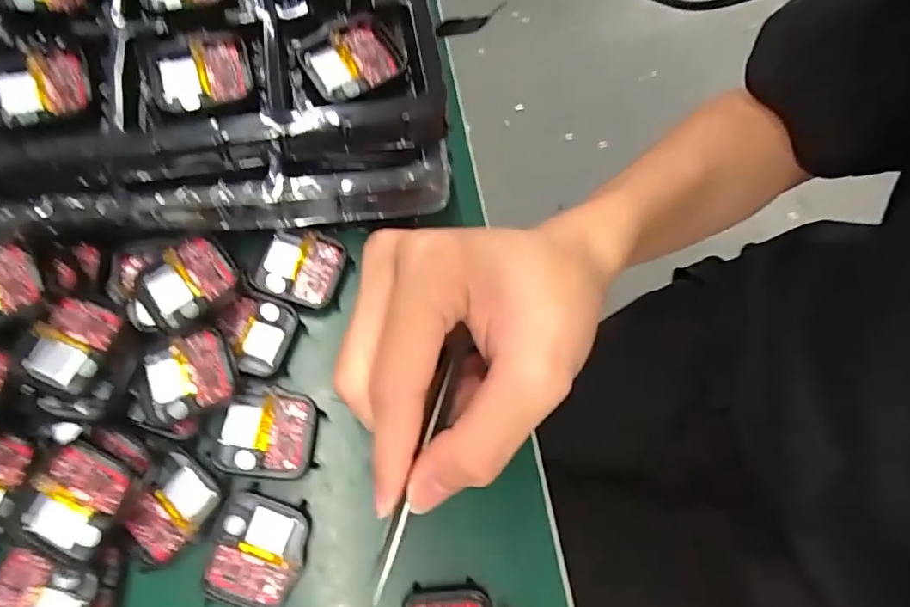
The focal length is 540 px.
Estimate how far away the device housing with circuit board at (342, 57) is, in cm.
24.0
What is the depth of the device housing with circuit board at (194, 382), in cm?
23.7
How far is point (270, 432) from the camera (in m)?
0.237
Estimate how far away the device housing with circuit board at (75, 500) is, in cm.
21.3
